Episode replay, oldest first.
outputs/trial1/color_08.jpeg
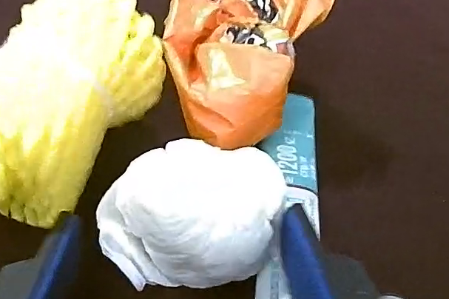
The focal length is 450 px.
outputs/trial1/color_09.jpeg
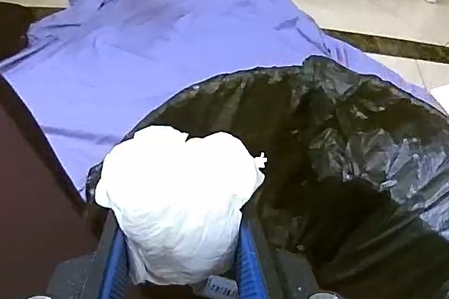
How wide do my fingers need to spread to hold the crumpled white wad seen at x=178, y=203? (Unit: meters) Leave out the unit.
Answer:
0.037
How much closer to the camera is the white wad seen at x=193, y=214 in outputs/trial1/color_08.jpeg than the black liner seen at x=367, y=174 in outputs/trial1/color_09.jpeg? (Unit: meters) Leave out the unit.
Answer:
0.203
